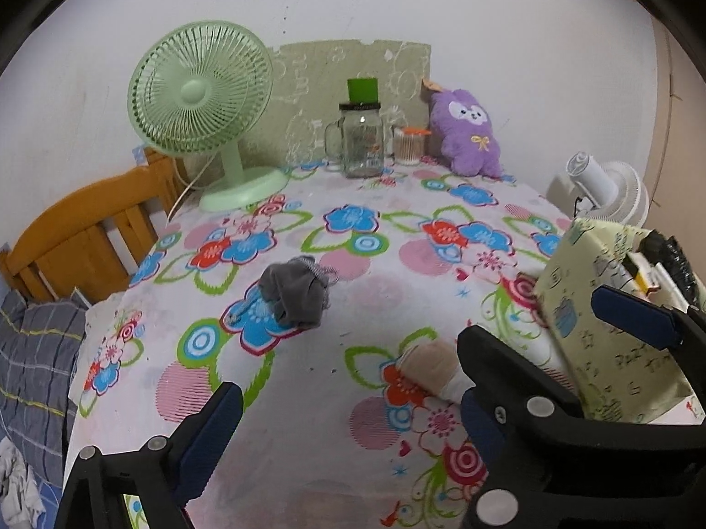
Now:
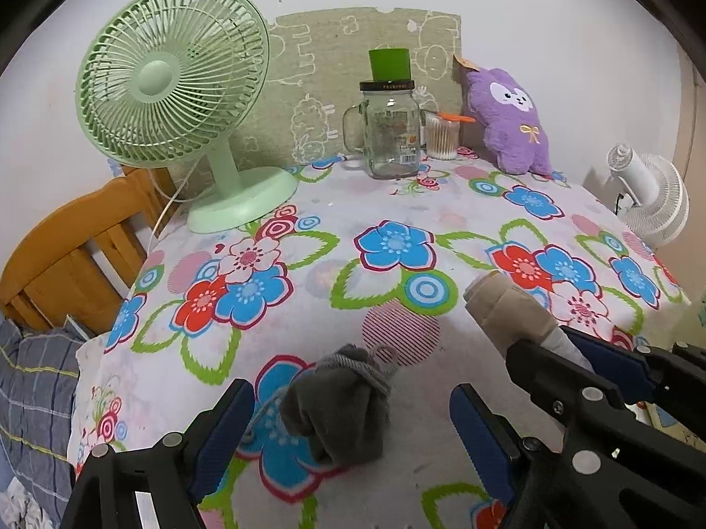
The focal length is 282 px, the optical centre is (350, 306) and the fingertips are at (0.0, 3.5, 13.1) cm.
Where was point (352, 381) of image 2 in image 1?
[303, 268]
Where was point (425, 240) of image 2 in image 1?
[373, 216]
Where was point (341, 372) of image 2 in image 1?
[296, 262]
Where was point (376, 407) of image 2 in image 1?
[317, 288]
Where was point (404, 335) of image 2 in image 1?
[345, 266]
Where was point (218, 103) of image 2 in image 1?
[235, 115]
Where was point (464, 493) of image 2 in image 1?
[375, 354]
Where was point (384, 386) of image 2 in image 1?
[322, 277]
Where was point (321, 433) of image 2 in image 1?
[280, 288]
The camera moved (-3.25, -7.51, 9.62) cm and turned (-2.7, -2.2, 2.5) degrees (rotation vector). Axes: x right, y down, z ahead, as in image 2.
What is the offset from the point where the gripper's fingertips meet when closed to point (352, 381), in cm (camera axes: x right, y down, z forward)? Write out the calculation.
Same point in image 1: (303, 268)
Lens distortion: small
With the camera's turn undone = (303, 268) rotated by (2.7, 2.2, -2.5) degrees = (312, 256)
Disparity in y = 256 - 381 = -125 px
Pixels from centre = 256 - 306 = -50 px
Depth = (focal length × move down - pixels from centre × move ahead) / disparity = (282 × (-7.51) - (-50) × 9.62) / (-125) = (-2117.82 - (-481)) / (-125) = -1636.82 / (-125) = 13.1 cm
Right of the camera = (x - centre x) × depth / focal length = (352 - 350) × 13.1 / 282 = 0.1 cm
Down from the camera = (y - centre y) × depth / focal length = (381 - 306) × 13.1 / 282 = 3.5 cm
From the fingertips = (right, down, depth) - fingertips = (0.1, 3.5, 13.1) - (0.0, 3.5, 13.1) = (0.1, 0.0, 0.0) cm
Would closing now pinch that exact spot? yes
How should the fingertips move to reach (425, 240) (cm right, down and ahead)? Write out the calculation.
Same point in image 1: (373, 216)
Lens distortion: small
With the camera's turn undone = (373, 216) rotated by (2.7, 2.2, -2.5) degrees = (380, 200)
Disparity in x = 380 - 425 = -45 px
Pixels from centre = 380 - 350 = 30 px
Depth = (focal length × move right - pixels from centre × move ahead) / disparity = (282 × (-3.25) - 30 × 9.62) / (-45) = (-916.5 - 288.6) / (-45) = -1205.1 / (-45) = 26.8 cm
Right of the camera ≈ 7.5 cm
Down from the camera ≈ -6.6 cm
From the fingertips = (right, down, depth) - fingertips = (7.5, -6.6, 26.8) - (0.0, 3.5, 13.1) = (7.5, -10.1, 13.7) cm
Would closing now pinch that exact spot? no
